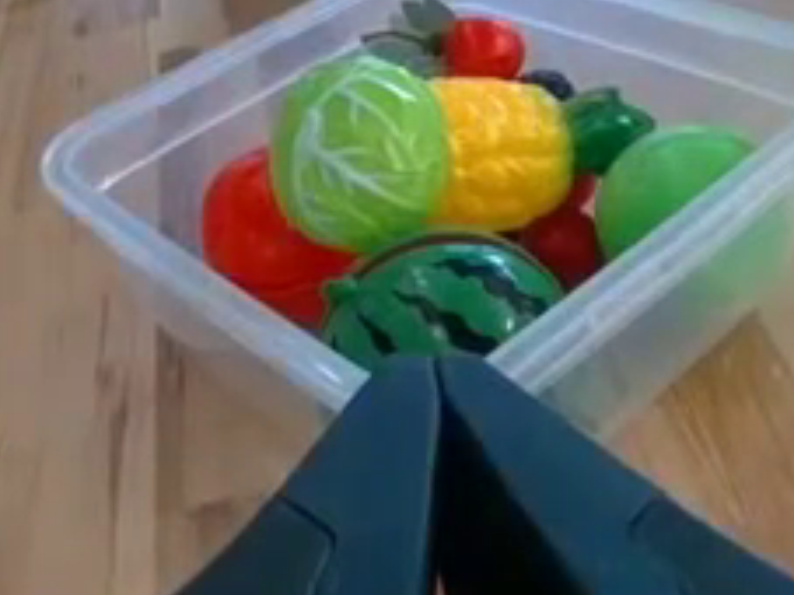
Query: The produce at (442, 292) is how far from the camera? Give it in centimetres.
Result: Estimated at 25.7 centimetres.
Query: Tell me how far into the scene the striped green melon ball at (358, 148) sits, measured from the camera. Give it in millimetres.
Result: Close to 282 millimetres.
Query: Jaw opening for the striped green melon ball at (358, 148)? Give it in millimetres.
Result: About 44 millimetres across.
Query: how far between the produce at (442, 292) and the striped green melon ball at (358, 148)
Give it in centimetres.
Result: They're about 4.6 centimetres apart.
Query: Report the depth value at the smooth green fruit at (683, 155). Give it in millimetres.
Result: It's roughly 312 millimetres from the lens.
